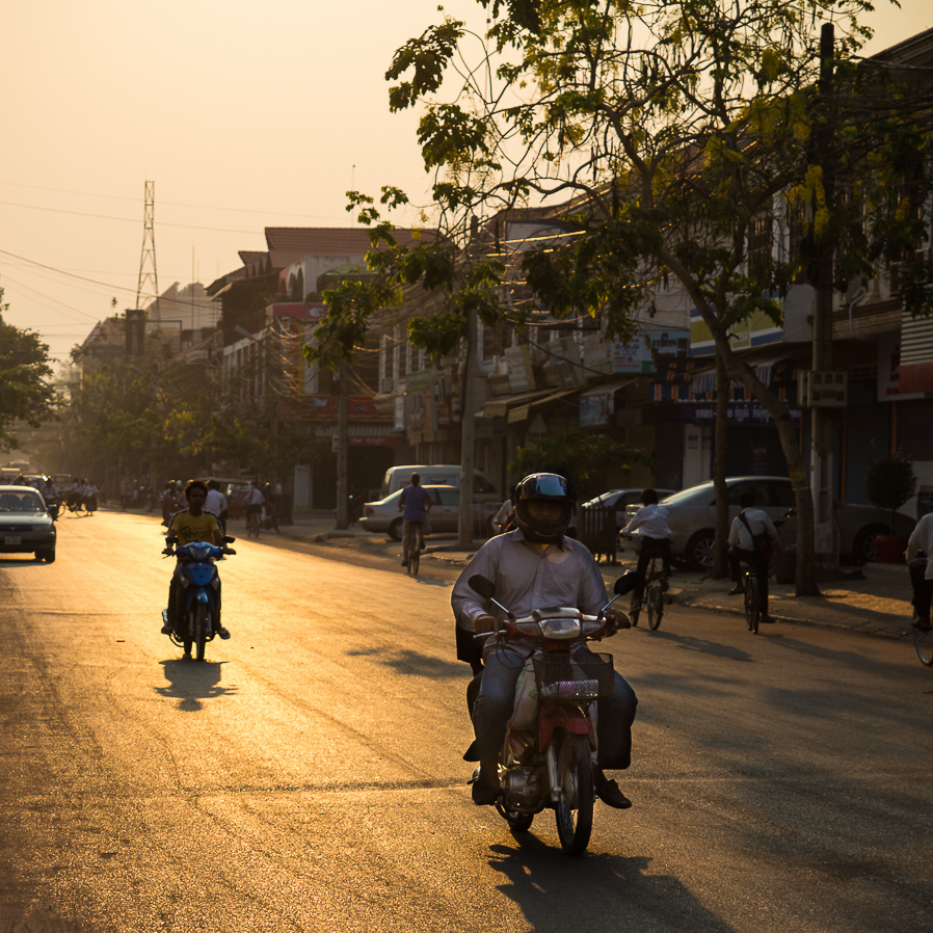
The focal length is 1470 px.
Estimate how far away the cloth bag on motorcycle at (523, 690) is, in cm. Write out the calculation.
Opposite edges: (531, 659), (516, 730)
True size ≈ 31.8 cm
Apparent size = √((531 - 516)² + (730 - 659)²) = 73 px
Depth = focal length · true size / apparent size = 1470 · 31.8 / 73 = 640.4 cm
